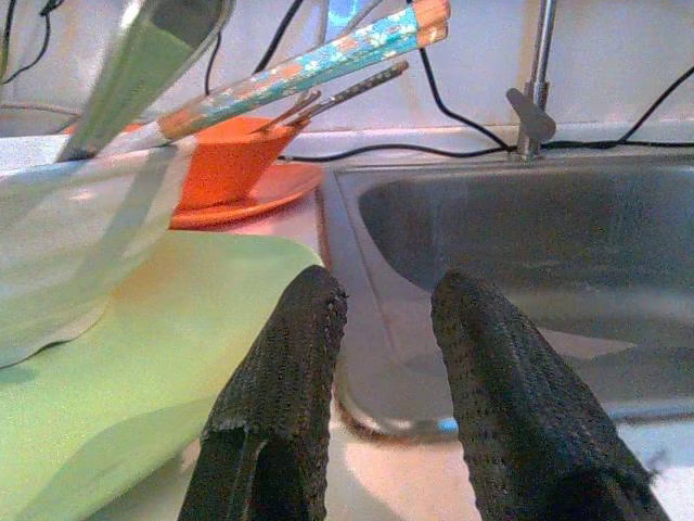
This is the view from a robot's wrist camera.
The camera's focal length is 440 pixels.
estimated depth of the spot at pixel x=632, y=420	4.9 inches
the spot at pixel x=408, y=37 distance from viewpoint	4.5 inches
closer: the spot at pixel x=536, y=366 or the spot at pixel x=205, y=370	The spot at pixel x=536, y=366
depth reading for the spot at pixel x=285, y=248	9.0 inches
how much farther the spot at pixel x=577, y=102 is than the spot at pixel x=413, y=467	17.7 inches
